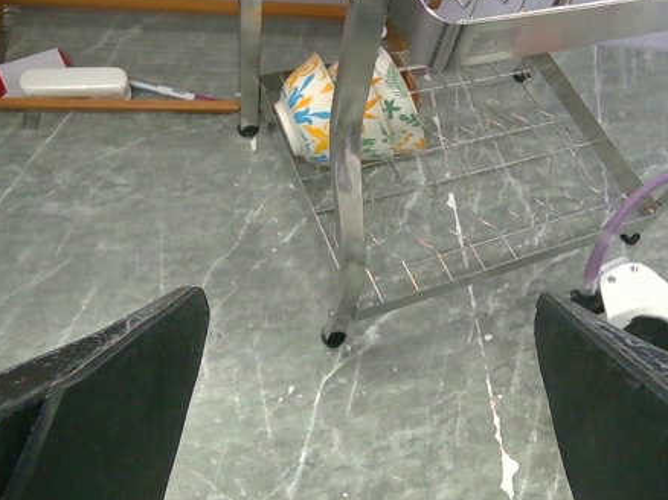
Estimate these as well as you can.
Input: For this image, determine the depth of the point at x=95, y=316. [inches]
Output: Around 22.2 inches.
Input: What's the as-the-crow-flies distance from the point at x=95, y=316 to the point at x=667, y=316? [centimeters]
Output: They're about 47.7 centimeters apart.
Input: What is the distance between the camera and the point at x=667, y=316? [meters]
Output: I'd estimate 0.394 meters.
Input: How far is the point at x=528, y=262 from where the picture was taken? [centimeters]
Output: 65.3 centimeters or so.
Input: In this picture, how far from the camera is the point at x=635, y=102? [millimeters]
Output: Roughly 810 millimeters from the viewpoint.
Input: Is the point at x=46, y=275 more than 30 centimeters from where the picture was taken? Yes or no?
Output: Yes.
